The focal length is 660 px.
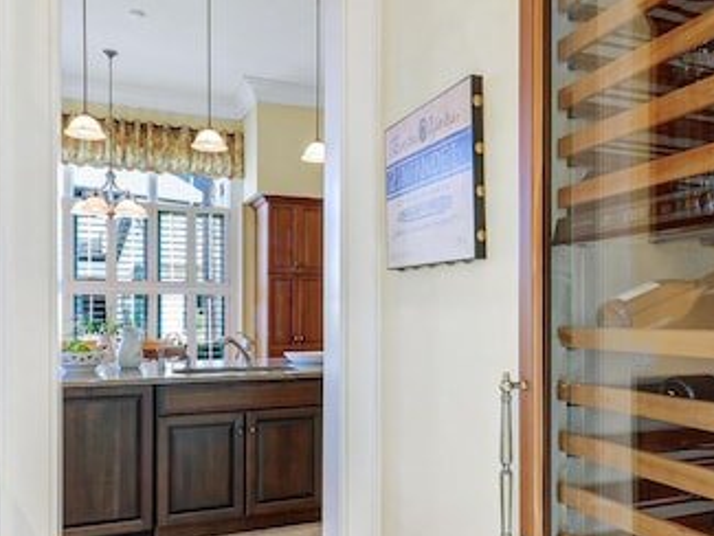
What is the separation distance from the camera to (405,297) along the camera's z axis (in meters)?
2.01

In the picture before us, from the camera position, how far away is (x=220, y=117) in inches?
294

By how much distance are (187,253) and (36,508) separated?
5.90 metres

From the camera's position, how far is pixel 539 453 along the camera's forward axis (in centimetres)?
132

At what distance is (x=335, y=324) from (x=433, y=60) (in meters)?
0.91

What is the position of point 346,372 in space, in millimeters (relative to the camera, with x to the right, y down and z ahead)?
(-33, 356, 2228)

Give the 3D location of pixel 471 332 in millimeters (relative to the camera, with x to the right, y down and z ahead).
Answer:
(283, 161, 1606)

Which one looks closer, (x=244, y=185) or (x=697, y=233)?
(x=697, y=233)

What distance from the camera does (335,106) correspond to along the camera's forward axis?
233cm

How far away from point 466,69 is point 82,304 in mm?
6390

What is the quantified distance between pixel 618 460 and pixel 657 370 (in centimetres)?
20

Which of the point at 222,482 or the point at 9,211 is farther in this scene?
the point at 222,482

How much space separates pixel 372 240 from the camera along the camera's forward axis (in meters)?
2.23

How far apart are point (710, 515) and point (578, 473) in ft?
1.13

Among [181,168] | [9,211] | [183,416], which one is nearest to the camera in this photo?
[9,211]

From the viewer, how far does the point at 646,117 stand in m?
1.13

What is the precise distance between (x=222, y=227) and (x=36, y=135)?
19.2 feet

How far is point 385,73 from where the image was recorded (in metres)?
2.25

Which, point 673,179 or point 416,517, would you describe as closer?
point 673,179

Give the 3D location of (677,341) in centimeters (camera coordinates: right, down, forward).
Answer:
(51, 12, 102)

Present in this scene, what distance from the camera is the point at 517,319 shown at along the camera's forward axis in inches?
55.5

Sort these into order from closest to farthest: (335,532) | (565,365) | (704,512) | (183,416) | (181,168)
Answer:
(704,512) → (565,365) → (335,532) → (183,416) → (181,168)

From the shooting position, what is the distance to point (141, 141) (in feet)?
23.3
